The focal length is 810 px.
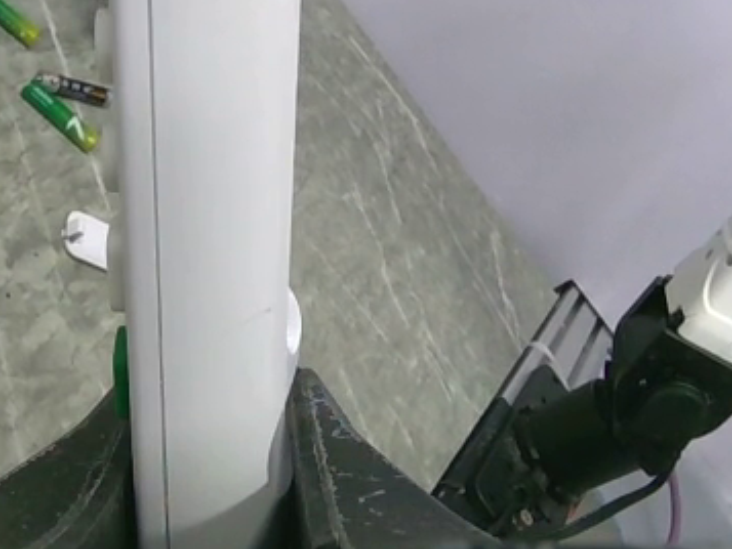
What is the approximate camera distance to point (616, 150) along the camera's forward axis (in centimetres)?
76.9

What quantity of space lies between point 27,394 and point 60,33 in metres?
0.226

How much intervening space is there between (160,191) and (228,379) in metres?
0.022

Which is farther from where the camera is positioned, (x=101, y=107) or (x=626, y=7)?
(x=626, y=7)

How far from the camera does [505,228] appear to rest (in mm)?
774

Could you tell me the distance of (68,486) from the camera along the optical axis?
8.3 cm

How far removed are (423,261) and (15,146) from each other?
32.8 cm

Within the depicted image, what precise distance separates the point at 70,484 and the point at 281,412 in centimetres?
2.5

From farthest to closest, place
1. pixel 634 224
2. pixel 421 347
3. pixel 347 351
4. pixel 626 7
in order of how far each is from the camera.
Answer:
pixel 634 224 → pixel 626 7 → pixel 421 347 → pixel 347 351

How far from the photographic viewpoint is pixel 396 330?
1.712 feet

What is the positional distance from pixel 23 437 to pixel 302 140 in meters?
0.333

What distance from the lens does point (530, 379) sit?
0.625 m

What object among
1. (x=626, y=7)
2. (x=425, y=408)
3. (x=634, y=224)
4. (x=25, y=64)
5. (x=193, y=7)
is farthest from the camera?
(x=634, y=224)

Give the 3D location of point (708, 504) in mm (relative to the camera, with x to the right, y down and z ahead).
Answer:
(313, 213, 776)

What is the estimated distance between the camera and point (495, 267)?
70.4 cm

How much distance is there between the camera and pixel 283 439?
9.7cm

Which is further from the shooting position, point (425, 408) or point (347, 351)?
point (425, 408)

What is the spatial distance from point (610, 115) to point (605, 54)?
5.5 cm

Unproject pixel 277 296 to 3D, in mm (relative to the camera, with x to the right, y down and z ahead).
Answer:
(-10, 2, 89)

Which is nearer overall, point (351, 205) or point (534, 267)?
point (351, 205)

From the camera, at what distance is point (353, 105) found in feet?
2.175

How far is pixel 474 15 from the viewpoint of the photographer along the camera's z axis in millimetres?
778

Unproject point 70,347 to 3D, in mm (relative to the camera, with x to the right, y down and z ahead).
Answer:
(-122, 30, 320)
